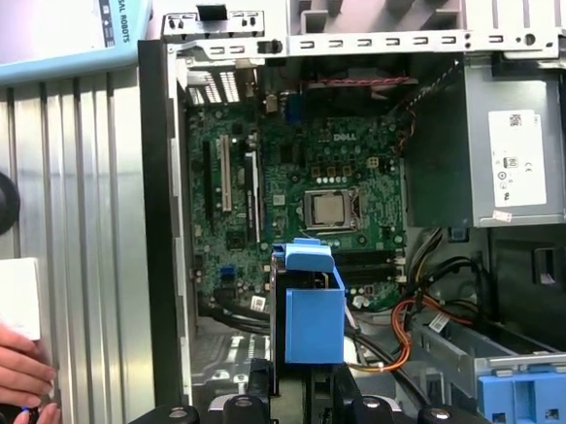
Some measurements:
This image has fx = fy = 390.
(1) Estimate how far from the lens the motherboard at pixel 307,180 is. Use inches. Format: JSON
Solution: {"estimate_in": 17.6}
(2) When you look at this picture and think about how far things are from the camera, which would you say is nearer, the spot at 319,311 or the spot at 180,21? Format: JSON
Solution: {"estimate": "spot at 319,311"}
(3) Measured from the camera, is the blue drive-bay bracket at pixel 530,399 farther than the spot at 521,285? Format: JSON
Solution: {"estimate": false}
(4) The spot at 311,42 vs the spot at 420,325, which is nearer the lens? Format: JSON
Solution: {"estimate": "spot at 311,42"}
(5) depth from camera for the spot at 532,137
Use inches. Format: JSON
Solution: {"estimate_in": 12.4}
(6) How far from the camera would you say the spot at 178,196 is, in inches? Format: JSON
Solution: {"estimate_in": 11.4}
(7) Using depth, how far is the spot at 532,137 from the blue drive-bay bracket at pixel 530,399, in inches? Format: JSON
Solution: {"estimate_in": 8.2}
